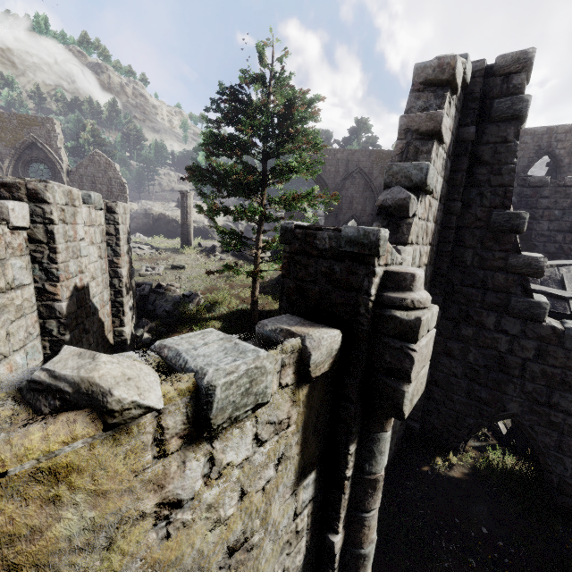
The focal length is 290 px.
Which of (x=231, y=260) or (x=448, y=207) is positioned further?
(x=231, y=260)

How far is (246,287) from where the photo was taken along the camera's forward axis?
18109 mm

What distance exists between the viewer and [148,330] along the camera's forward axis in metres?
12.5

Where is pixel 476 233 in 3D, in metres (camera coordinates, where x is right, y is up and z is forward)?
(4.59, 1.26, 6.88)

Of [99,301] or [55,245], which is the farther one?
[99,301]

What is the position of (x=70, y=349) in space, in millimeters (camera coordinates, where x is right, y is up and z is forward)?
(-1260, -373, 1670)

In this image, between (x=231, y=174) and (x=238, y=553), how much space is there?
9.49 m

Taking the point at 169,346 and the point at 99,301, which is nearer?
the point at 169,346

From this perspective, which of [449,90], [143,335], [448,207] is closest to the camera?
[449,90]

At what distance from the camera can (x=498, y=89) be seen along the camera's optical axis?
20.9ft

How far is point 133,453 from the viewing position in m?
1.60

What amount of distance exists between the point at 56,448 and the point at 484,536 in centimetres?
834

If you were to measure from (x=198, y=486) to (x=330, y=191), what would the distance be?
24.4 metres

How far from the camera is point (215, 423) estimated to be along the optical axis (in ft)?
6.24

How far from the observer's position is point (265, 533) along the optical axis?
291cm

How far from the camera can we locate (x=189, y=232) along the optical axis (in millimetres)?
24359

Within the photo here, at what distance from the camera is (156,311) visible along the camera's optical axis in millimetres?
13828

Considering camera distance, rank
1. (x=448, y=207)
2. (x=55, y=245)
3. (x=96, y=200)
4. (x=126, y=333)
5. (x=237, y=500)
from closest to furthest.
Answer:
1. (x=237, y=500)
2. (x=55, y=245)
3. (x=448, y=207)
4. (x=96, y=200)
5. (x=126, y=333)

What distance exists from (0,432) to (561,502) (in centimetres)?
1008

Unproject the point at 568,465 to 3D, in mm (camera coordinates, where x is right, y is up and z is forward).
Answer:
(6228, -3945, 6297)

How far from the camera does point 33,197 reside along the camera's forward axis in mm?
4578

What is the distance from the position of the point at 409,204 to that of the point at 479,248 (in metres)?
3.36

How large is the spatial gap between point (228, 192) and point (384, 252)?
10214 millimetres
